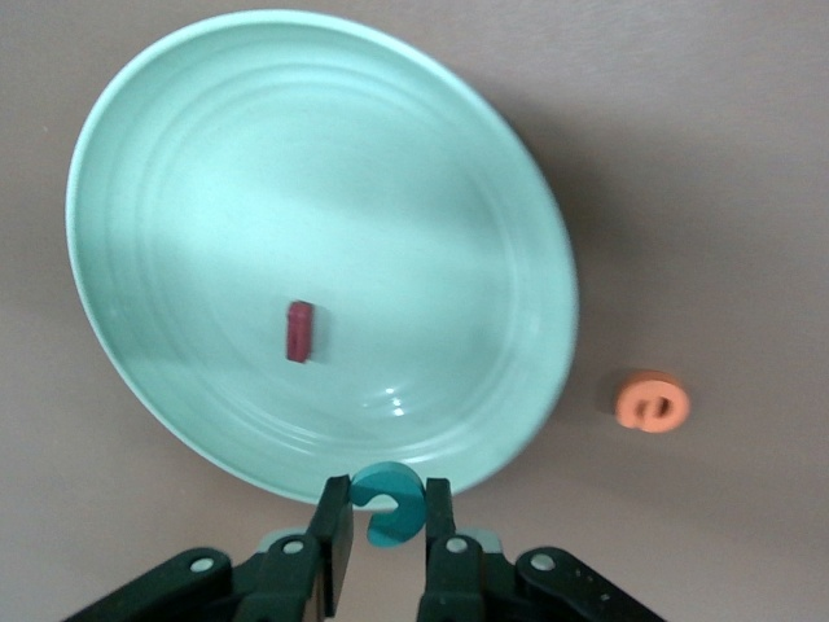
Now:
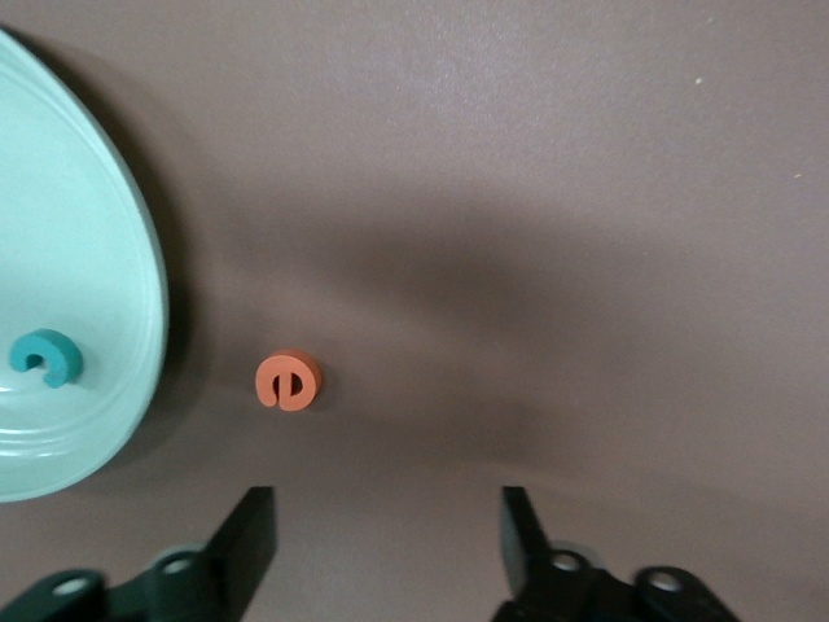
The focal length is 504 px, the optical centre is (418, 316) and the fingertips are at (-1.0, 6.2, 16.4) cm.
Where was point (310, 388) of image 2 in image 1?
[680, 413]
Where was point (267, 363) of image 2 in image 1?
[636, 386]
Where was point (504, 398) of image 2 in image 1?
out of view
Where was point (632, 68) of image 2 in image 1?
out of view
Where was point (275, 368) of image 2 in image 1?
[643, 392]
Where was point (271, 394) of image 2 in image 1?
[632, 415]
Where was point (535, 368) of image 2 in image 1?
out of view
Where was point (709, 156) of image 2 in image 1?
out of view
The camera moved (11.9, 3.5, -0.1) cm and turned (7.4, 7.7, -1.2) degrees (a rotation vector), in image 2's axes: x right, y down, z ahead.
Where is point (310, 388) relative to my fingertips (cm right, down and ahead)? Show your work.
In image 1: (680, 413)
Lens distortion: small
Without the rotation = (680, 413) rotated by (-7.4, -7.7, 1.2) degrees = (603, 480)
Shift in x = 603 - 310 = 293 px
Pixels from centre = 603 - 418 = 185 px
Depth = (focal length * move right - pixels from centre * move ahead) / shift = (504 * 11.9 - 185 * (-0.1)) / 293 = (5997.6 - (-18.5)) / 293 = 6016.1 / 293 = 20.5 cm
Right of the camera = (x - centre x) * depth / focal length = (310 - 418) * 20.5 / 504 = -4.4 cm
Down from the camera = (y - centre y) * depth / focal length = (388 - 316) * 20.5 / 504 = 2.9 cm
From the fingertips = (right, down, depth) - fingertips = (-4.4, 2.9, 20.5) - (-1.0, 6.2, 16.4) = (-3.4, -3.3, 4.1) cm
If I closed now, would that point be between the fingertips? no
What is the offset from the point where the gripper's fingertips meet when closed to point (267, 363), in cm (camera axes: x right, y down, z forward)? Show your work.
In image 1: (636, 386)
Lens distortion: small
Without the rotation = (636, 386) rotated by (-7.4, -7.7, 1.2) degrees = (562, 453)
Shift in x = 562 - 267 = 295 px
Pixels from centre = 562 - 418 = 144 px
Depth = (focal length * move right - pixels from centre * move ahead) / shift = (504 * 11.9 - 144 * (-0.1)) / 295 = (5997.6 - (-14.4)) / 295 = 6012 / 295 = 20.4 cm
Right of the camera = (x - centre x) * depth / focal length = (267 - 418) * 20.4 / 504 = -6.1 cm
Down from the camera = (y - centre y) * depth / focal length = (363 - 316) * 20.4 / 504 = 1.9 cm
From the fingertips = (right, down, depth) - fingertips = (-6.1, 1.9, 20.4) - (-1.0, 6.2, 16.4) = (-5.1, -4.3, 4.0) cm
If I closed now, would that point be between the fingertips? no
